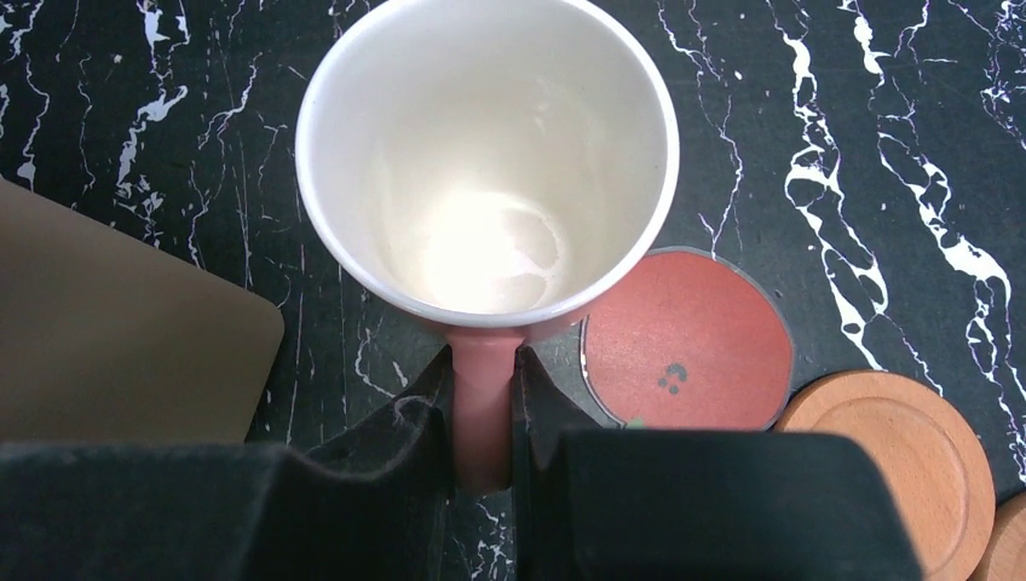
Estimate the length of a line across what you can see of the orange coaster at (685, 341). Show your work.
Real span: about 8.7 cm
Opposite edges: (581, 336), (791, 342)
Span in pixels = sqrt((791 - 581)^2 + (342 - 336)^2) = 210 px
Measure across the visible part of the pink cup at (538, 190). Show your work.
Real span: about 7.5 cm
Opposite edges: (368, 288), (673, 114)
Span in pixels = sqrt((673 - 368)^2 + (288 - 114)^2) = 351 px
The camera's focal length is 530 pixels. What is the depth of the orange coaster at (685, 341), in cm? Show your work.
Distance from the camera = focal length * real span / span in pixels = 530 * 8.7 / 210 = 22.0 cm
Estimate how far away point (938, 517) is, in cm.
20.1
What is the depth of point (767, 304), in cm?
21.7
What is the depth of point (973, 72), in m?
0.239
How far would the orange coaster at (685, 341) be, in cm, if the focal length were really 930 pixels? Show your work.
Distance from the camera = focal length * real span / span in pixels = 930 * 8.7 / 210 = 38.5 cm
